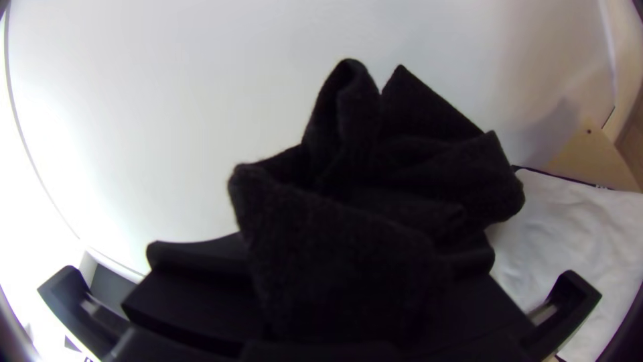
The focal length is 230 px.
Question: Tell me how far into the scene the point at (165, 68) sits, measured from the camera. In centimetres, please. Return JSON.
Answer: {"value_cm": 23.3}

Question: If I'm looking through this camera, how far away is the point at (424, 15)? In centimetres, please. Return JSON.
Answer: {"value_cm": 19.9}

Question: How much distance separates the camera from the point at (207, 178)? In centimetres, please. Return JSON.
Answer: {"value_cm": 36.6}

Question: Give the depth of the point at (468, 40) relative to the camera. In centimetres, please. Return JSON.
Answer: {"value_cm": 21.2}

